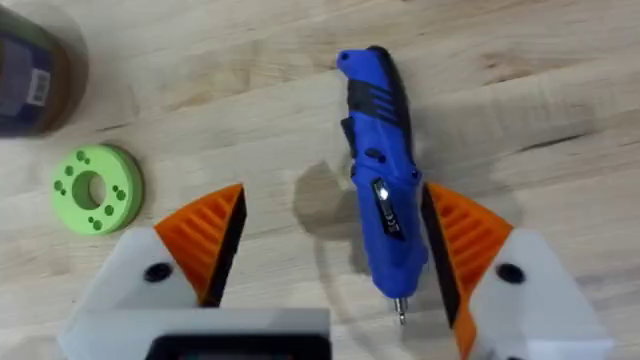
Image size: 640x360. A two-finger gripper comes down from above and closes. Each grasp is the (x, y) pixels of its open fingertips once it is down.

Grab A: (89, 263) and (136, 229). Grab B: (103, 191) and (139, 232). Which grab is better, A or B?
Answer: B

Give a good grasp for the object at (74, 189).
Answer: [[86, 144], [148, 202]]

